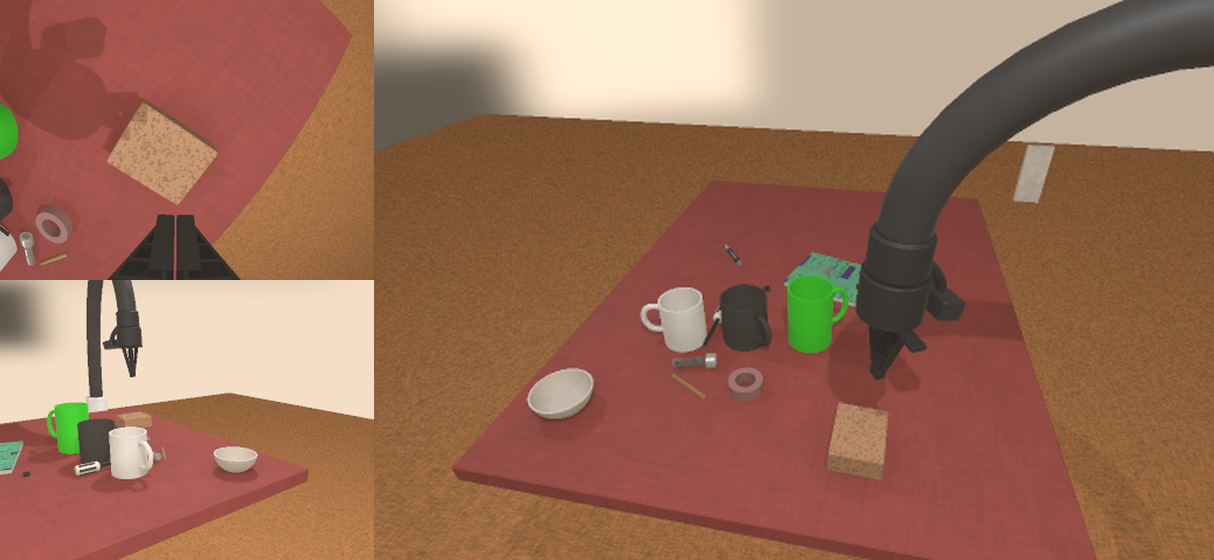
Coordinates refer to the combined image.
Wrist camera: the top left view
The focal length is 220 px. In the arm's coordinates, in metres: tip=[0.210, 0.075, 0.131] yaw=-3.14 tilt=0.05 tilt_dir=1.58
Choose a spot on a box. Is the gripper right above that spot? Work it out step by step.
Box: at (162, 152)
Where the gripper would land: (176, 152)
Offset right in the image ≈ -0.013 m
Offset up in the image ≈ -0.001 m
Image right, in the arm's axes = (cos(yaw), sin(yaw)) = (cos(-3.14), sin(-3.14)) = (-1.000, -0.002)
Image up, in the arm's axes = (-sin(yaw), cos(yaw)) = (0.002, -1.000)
Move = offset right × image right + offset up × image up = -0.013 × (-1.000, -0.002) + (-0.001) × (0.002, -1.000) = (0.013, 0.001) m
Goal = tip + move = (0.210, 0.075) + (0.013, 0.001) = (0.223, 0.076) m
Length of the move = √(0.013² + 0.001²) = 0.013 m
Lined up (within 0.02 m)? 0.013 < 0.02, so yes
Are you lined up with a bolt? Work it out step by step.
Bolt: at (28, 246)
Where the gripper would land: (176, 152)
Offset right in the image ≈ -0.239 m
Offset up in the image ≈ -0.168 m
Image right, in the arm's axes = (cos(yaw), sin(yaw)) = (cos(-3.14), sin(-3.14)) = (-1.000, -0.002)
Image up, in the arm's axes = (-sin(yaw), cos(yaw)) = (0.002, -1.000)
Move = offset right × image right + offset up × image up = -0.239 × (-1.000, -0.002) + (-0.168) × (0.002, -1.000) = (0.239, 0.168) m
Goal = tip + move = (0.210, 0.075) + (0.239, 0.168) = (0.449, 0.243) m
Length of the move = √(0.239² + 0.168²) = 0.292 m
Lined up (within 0.02 m)? 0.292 ≥ 0.02, so no
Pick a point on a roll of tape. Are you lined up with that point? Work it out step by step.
Roll of tape: at (49, 228)
Where the gripper would land: (176, 152)
Offset right in the image ≈ -0.190 m
Offset up in the image ≈ -0.132 m
Image right, in the arm's axes = (cos(yaw), sin(yaw)) = (cos(-3.14), sin(-3.14)) = (-1.000, -0.002)
Image up, in the arm's axes = (-sin(yaw), cos(yaw)) = (0.002, -1.000)
Move = offset right × image right + offset up × image up = -0.190 × (-1.000, -0.002) + (-0.132) × (0.002, -1.000) = (0.190, 0.132) m
Goal = tip + move = (0.210, 0.075) + (0.190, 0.132) = (0.400, 0.207) m
Length of the move = √(0.190² + 0.132²) = 0.231 m
Lined up (within 0.02 m)? 0.231 ≥ 0.02, so no
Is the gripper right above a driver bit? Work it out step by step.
Driver bit: at (54, 258)
Where the gripper would land: (176, 152)
Offset right in the image ≈ -0.204 m
Offset up in the image ≈ -0.202 m
Image right, in the arm's axes = (cos(yaw), sin(yaw)) = (cos(-3.14), sin(-3.14)) = (-1.000, -0.002)
Image up, in the arm's axes = (-sin(yaw), cos(yaw)) = (0.002, -1.000)
Move = offset right × image right + offset up × image up = -0.204 × (-1.000, -0.002) + (-0.202) × (0.002, -1.000) = (0.204, 0.202) m
Goal = tip + move = (0.210, 0.075) + (0.204, 0.202) = (0.414, 0.277) m
Length of the move = √(0.204² + 0.202²) = 0.287 m
Lined up (within 0.02 m)? 0.287 ≥ 0.02, so no
